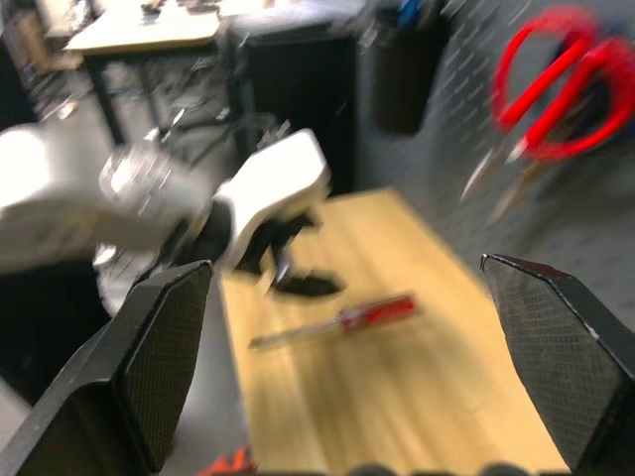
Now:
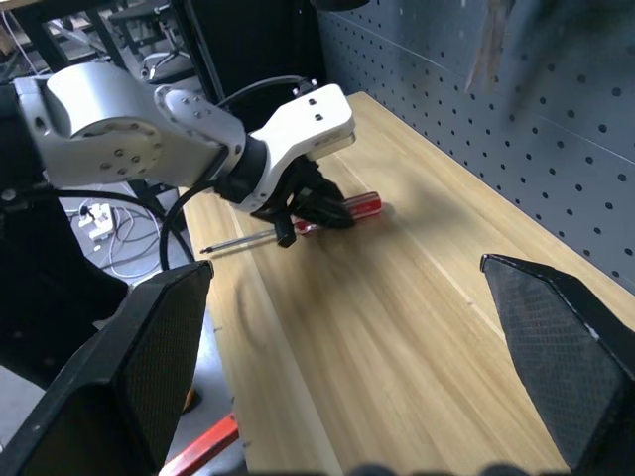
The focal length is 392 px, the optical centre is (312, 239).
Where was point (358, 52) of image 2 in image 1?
[393, 158]
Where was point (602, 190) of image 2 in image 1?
hidden
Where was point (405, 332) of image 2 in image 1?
[417, 428]
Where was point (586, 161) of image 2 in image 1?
hidden
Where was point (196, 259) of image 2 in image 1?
[230, 324]
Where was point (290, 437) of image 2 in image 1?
out of view
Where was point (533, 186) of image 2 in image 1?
hidden
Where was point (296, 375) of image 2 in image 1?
[316, 453]
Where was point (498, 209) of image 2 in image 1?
hidden
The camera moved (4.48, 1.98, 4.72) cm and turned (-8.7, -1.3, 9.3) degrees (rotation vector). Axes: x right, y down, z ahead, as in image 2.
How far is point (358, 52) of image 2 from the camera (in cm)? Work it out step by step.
Match in image 1: (393, 158)
Lens distortion: small
Corrected for the turn = (393, 158) rotated by (8.7, 1.3, -9.3) degrees = (386, 79)
Shift in x = 386 − 358 = 28 px
Pixels from centre = 386 − 312 = 74 px
Depth = (focal length × move right − pixels from centre × move ahead) ÷ shift = (392 × 4.48 − 74 × 4.72) ÷ 28 = (1756.16 − 349.28) ÷ 28 = 1406.88 ÷ 28 = 50.2 cm
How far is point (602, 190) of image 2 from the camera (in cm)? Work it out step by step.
Match in image 1: hidden, so can't triangulate
Depth by eye ≈ 25.6 cm
